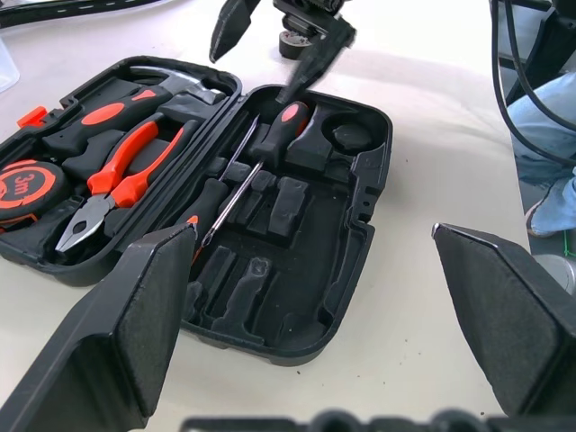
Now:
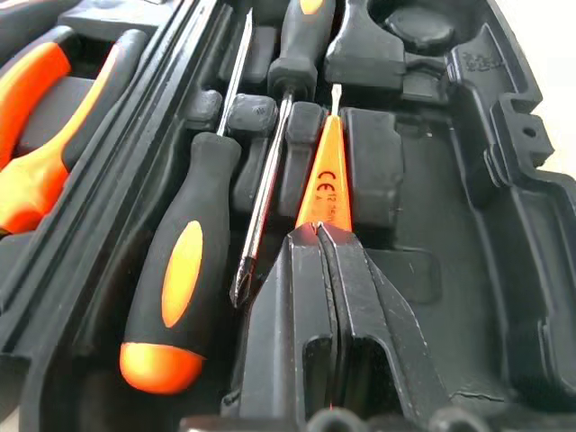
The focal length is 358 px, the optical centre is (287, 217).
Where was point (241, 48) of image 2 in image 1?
[246, 136]
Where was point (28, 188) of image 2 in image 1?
[131, 190]
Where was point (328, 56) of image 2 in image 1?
[288, 147]
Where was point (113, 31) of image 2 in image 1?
[184, 117]
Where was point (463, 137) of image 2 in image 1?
[348, 201]
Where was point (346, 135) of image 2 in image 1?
[279, 190]
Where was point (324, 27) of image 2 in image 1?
[292, 129]
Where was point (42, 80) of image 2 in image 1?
[144, 139]
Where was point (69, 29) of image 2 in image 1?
[162, 114]
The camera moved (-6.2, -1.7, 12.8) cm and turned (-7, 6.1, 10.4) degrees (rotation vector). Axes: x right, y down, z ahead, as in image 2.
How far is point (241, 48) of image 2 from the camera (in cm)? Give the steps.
In image 1: (246, 136)
Lens distortion: small
Without the rotation = (246, 136) rotated by (7, -6.1, -10.4) degrees = (186, 99)
Disparity in x = 186 - 241 = -55 px
Pixels from centre = 186 - 287 = -101 px
Depth = (focal length · move right - pixels from centre · move ahead) / disparity = (358 · (-6.2) - (-101) · 12.8) / (-55) = (-2219.6 - (-1292.8)) / (-55) = -926.8 / (-55) = 16.9 cm
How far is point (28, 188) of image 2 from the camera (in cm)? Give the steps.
In image 1: (131, 190)
Lens distortion: small
Without the rotation = (131, 190) rotated by (7, -6.1, -10.4) degrees = (74, 177)
Disparity in x = 74 - 28 = 46 px
Pixels from centre = 74 - 287 = -213 px
Depth = (focal length · move right - pixels from centre · move ahead) / disparity = (358 · (-6.2) - (-213) · 12.8) / 46 = (-2219.6 - (-2726.4)) / 46 = 506.8 / 46 = 11.0 cm
